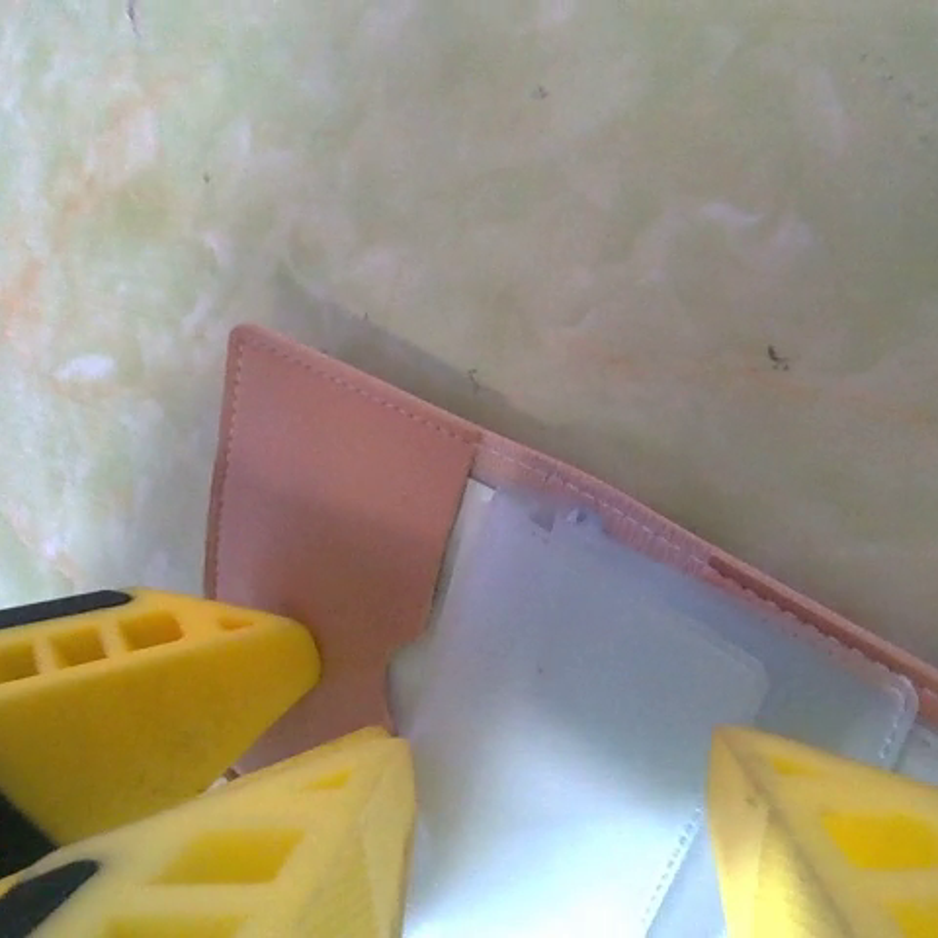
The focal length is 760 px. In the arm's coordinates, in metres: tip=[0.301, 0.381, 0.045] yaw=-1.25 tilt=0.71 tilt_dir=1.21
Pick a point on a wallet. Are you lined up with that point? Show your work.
Wallet: at (341, 473)
Going straight down, the gripper lands at: (654, 708)
Offset right in the image ≈ -0.066 m
Offset up in the image ≈ 0.037 m
Image right, in the arm's axes = (cos(yaw), sin(yaw)) = (cos(-1.25), sin(-1.25)) = (0.315, -0.949)
Image up, in the arm's axes = (-sin(yaw), cos(yaw)) = (0.949, 0.315)
Move = offset right * image right + offset up * image up = -0.066 * (0.315, -0.949) + 0.037 * (0.949, 0.315) = (0.014, 0.074) m
Target = tip + move = (0.301, 0.381) + (0.014, 0.074) = (0.315, 0.455) m
Distance to move = sqrt(0.014^2 + 0.074^2) = 0.075 m
Lined up (within 0.02 m)? 0.075 >= 0.02, so no
